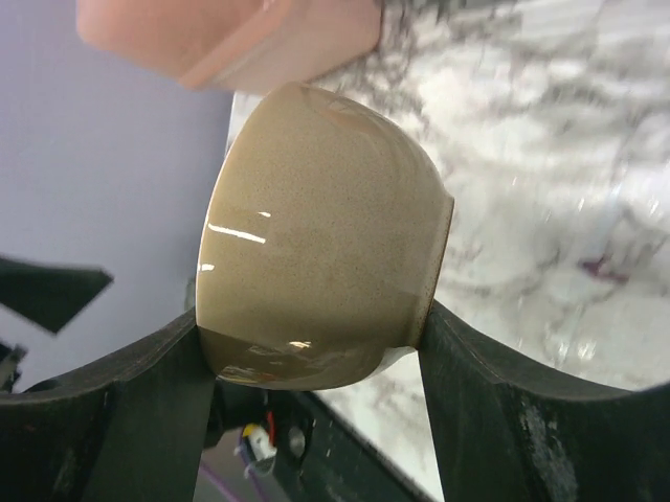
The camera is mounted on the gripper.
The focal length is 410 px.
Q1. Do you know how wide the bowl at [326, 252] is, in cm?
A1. About 6.8 cm across.

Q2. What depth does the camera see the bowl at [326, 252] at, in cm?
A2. I'd say 10.6 cm.

